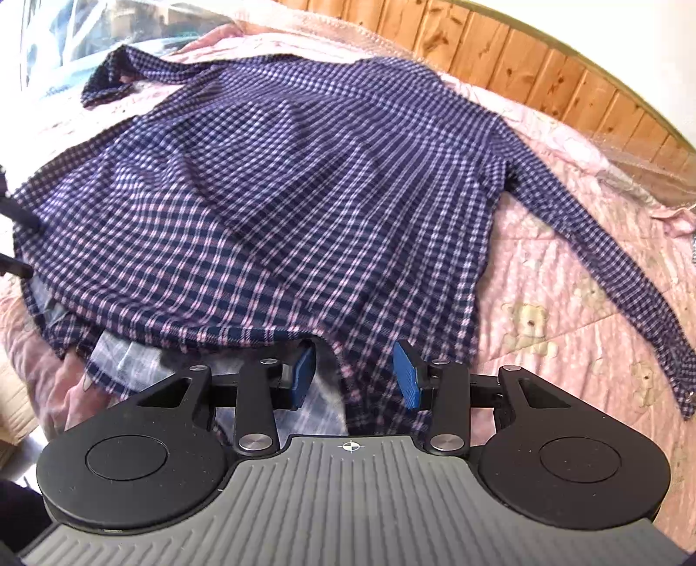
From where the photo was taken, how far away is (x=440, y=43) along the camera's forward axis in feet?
1.784

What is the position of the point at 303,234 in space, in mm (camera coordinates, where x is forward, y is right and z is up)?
(259, -41, 42)

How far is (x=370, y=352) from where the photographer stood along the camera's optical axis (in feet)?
0.635

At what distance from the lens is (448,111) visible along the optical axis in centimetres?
48.9

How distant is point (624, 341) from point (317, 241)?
1.055ft

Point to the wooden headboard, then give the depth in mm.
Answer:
(544, 57), 491 mm

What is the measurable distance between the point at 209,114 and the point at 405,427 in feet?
1.276

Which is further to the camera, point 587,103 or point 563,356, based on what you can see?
point 587,103

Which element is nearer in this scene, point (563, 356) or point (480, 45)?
point (563, 356)

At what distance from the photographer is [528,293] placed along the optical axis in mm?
263

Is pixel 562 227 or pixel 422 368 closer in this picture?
pixel 422 368

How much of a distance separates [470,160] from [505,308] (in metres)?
0.230

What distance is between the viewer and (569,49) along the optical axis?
455 mm

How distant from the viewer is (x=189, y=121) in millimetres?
319

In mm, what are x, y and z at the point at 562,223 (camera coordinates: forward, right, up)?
(336, 251, 77)

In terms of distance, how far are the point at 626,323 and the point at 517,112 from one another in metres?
0.503

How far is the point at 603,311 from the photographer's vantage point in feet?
0.900

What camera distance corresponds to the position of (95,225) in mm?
210
